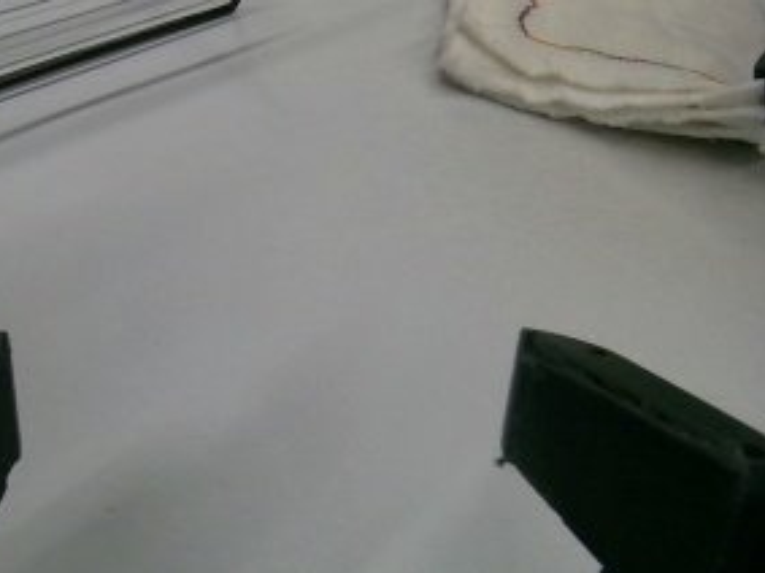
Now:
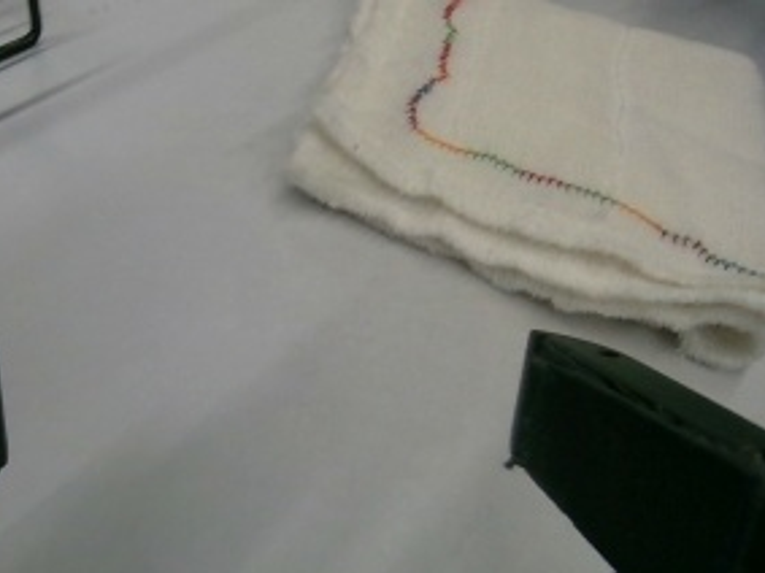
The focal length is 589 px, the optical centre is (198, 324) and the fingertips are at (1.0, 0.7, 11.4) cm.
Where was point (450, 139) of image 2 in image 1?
[554, 41]
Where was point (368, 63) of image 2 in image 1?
out of view
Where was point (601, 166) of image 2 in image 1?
[670, 51]
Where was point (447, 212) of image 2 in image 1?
[564, 83]
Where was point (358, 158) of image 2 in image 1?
[495, 51]
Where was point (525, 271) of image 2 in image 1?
[636, 106]
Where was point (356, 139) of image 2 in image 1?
[493, 37]
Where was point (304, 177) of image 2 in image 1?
[456, 66]
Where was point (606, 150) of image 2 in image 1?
[670, 42]
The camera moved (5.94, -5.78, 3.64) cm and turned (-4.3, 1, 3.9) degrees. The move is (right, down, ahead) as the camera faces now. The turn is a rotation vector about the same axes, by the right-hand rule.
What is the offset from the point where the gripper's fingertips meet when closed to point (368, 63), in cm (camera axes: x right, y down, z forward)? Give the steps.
Match in image 1: out of view, so can't triangulate
Depth by eye ≈ 20.3 cm
Right of the camera = (x - centre x) · depth / focal length = (368 - 198) · 20.3 / 589 = 5.9 cm
Down from the camera = (y - centre y) · depth / focal length = (63 - 324) · 20.3 / 589 = -9.0 cm
From the fingertips = (right, down, depth) - fingertips = (5.9, -9.0, 20.3) - (1.0, 0.7, 11.4) = (4.9, -9.7, 8.9) cm
Between the fingers? no
